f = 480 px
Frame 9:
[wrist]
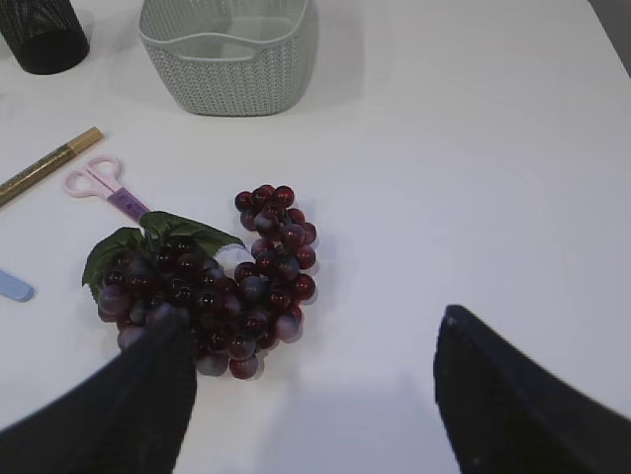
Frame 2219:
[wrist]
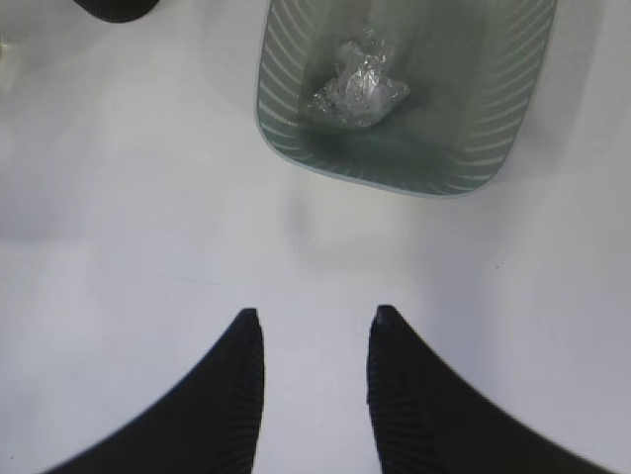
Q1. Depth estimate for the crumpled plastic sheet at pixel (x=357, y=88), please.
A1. 12.8 inches

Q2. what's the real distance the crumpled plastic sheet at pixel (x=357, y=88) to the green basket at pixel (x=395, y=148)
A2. 2.2 inches

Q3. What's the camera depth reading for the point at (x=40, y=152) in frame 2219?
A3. 15.3 inches

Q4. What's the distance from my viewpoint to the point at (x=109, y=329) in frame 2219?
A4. 15.2 inches

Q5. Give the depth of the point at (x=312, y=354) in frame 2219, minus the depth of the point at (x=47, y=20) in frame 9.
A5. -5.2 inches

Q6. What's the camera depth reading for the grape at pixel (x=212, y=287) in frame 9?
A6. 12.3 inches

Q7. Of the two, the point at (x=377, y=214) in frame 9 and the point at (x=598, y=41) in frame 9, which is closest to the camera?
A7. the point at (x=377, y=214) in frame 9

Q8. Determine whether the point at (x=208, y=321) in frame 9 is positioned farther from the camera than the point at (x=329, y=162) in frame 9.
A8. no

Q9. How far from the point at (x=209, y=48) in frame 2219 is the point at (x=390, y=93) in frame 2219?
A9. 5.9 inches

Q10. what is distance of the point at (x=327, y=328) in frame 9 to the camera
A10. 14.1 inches

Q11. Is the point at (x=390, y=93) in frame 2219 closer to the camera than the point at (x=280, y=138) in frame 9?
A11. yes

